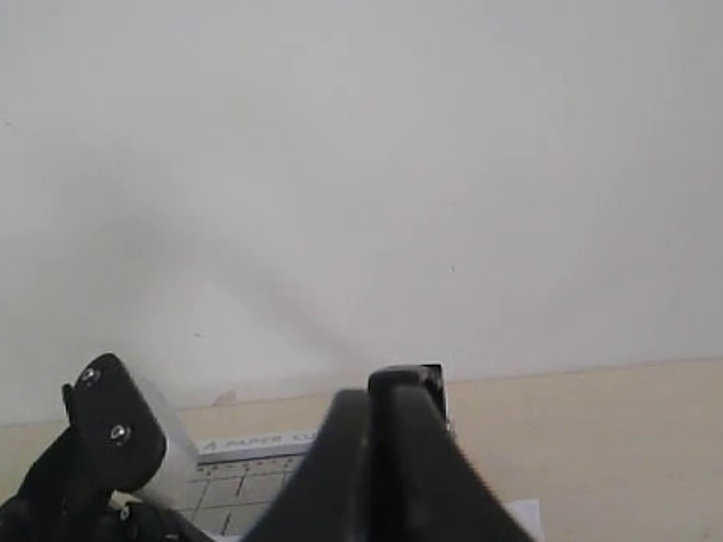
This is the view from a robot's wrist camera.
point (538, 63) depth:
59.5 cm.
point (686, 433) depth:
57.3 cm.
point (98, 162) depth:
65.8 cm.
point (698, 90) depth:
59.1 cm.
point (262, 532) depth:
8.1 cm.
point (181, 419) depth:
71.2 cm.
